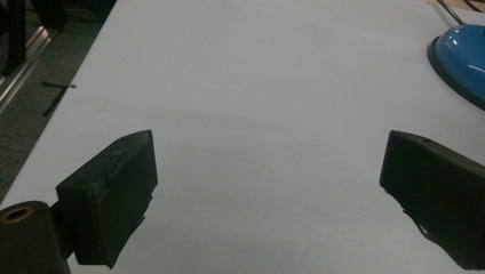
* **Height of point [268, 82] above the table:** 0 centimeters
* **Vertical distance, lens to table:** 14 centimeters
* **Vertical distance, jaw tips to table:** 5 centimeters
